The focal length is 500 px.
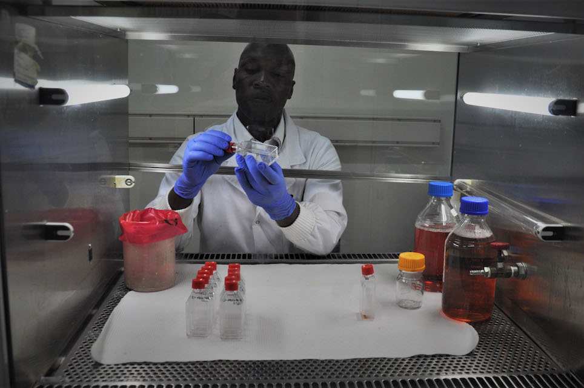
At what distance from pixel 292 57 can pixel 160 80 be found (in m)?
0.42

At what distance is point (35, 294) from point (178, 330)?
0.32 metres

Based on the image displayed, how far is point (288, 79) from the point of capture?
5.03ft

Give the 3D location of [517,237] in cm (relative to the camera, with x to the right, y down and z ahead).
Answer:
(59, 12, 130)

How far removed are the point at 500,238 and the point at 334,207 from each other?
580 millimetres

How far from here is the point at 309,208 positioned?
1.71m

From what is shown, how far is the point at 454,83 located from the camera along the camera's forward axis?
5.44 feet

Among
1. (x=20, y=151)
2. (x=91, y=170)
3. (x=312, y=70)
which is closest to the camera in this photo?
(x=20, y=151)

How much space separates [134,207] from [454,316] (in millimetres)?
1066

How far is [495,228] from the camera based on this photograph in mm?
1439

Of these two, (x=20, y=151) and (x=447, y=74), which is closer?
(x=20, y=151)

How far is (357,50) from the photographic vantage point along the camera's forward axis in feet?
4.90

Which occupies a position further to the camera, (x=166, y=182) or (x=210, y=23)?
(x=166, y=182)

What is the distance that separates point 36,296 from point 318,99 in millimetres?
979

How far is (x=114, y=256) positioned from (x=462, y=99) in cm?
121

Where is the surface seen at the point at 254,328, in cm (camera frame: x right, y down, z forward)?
(-9, 31, 116)

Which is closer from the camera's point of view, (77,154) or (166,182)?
(77,154)

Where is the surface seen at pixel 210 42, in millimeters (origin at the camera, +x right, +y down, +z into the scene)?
(-242, -448, 1472)

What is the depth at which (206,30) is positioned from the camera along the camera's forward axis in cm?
133

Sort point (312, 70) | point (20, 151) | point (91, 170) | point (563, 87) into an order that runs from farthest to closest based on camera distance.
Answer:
1. point (312, 70)
2. point (91, 170)
3. point (563, 87)
4. point (20, 151)

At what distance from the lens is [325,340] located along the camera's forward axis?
43.8 inches

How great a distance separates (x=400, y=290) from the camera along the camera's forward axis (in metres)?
1.32

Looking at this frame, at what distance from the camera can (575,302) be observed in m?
1.04
